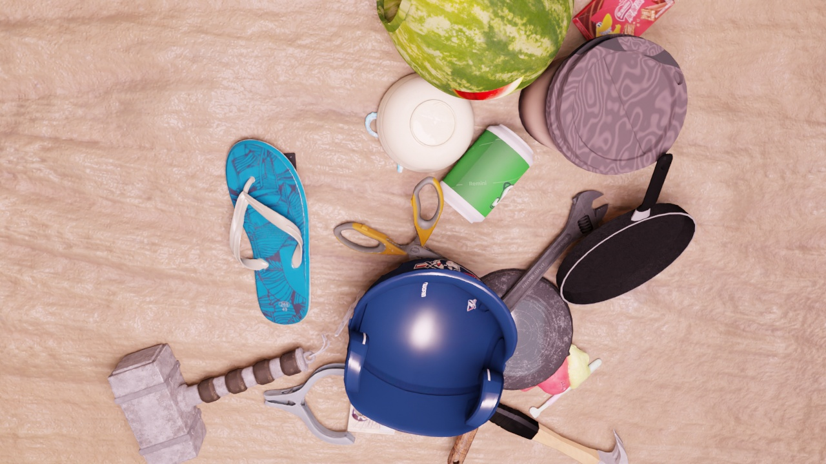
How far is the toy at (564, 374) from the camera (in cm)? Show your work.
Opposite edges: (524, 391), (574, 345)
Actual span ≈ 11.6 cm
Span in the image = √((574 − 524)² + (391 − 345)²) = 68 px
Focal length ≈ 590 px
Distance from the camera = focal length × actual span / span in the image = 590 × 11.6 / 68 = 100.6 cm
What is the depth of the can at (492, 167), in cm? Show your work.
Opposite edges: (518, 135), (453, 209)
Actual span ≈ 14.8 cm
Span in the image = √((518 − 453)² + (209 − 135)²) = 98 px
Distance from the camera = focal length × actual span / span in the image = 590 × 14.8 / 98 = 89.1 cm
